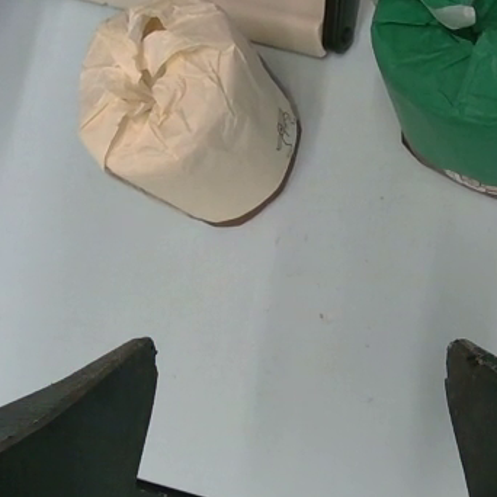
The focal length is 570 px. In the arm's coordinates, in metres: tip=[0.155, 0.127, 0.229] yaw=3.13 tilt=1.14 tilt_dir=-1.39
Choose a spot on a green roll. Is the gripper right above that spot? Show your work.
Green roll: pixel (494, 31)
Where the gripper would land: (440, 385)
Error right in the image ~ 0.052 m
Error up in the image ~ 0.147 m
Image right, in the arm's axes = (cos(yaw), sin(yaw)) = (cos(3.13), sin(3.13)) = (-1.000, 0.012)
Image up, in the arm's axes = (-sin(yaw), cos(yaw)) = (-0.012, -1.000)
Move = error right * image right + error up * image up = 0.052 * (-1.000, 0.012) + 0.147 * (-0.012, -1.000) = (-0.054, -0.146) m
Target = tip + move = (0.155, 0.127) + (-0.054, -0.146) = (0.101, -0.019) m
Length of the move = sqrt((-0.054)**2 + (-0.146)**2) = 0.156 m
Lined up (within 0.02 m)? 0.156 >= 0.02, so no
